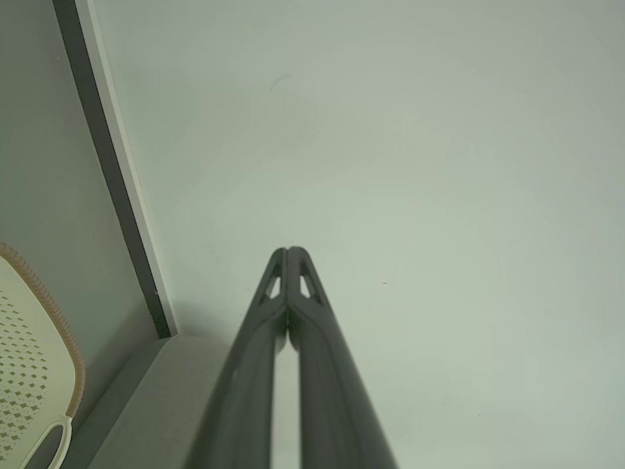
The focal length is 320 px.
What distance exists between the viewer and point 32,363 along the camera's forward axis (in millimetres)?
370

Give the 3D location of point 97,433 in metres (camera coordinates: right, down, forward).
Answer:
(-0.371, 0.346, 0.486)

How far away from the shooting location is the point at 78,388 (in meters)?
0.381

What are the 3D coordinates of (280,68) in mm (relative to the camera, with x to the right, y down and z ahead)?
(-47, -247, 474)

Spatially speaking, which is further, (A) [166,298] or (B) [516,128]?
(A) [166,298]

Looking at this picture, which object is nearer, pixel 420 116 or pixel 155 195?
pixel 420 116

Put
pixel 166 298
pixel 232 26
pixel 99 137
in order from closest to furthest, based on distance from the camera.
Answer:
pixel 232 26, pixel 99 137, pixel 166 298

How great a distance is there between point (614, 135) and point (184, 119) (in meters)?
0.637

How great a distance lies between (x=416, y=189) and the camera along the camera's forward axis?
51.5cm

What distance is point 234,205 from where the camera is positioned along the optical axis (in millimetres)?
579

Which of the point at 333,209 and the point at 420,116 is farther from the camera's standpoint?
the point at 333,209

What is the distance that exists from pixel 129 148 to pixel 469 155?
0.568 m

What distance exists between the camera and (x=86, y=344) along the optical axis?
0.555 m

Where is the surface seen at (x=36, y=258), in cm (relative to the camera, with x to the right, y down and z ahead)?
(-43.4, 3.6, 44.7)

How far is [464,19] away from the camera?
40.8 centimetres

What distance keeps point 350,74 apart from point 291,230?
0.265 metres

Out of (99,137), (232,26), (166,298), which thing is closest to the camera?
(232,26)

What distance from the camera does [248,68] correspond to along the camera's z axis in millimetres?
482

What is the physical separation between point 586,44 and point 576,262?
1.070 ft

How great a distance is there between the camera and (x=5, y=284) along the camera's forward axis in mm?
319

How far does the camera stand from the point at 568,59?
413 millimetres

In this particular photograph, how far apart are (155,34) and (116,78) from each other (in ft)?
0.329

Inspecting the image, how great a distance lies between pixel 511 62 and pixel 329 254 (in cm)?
37.8
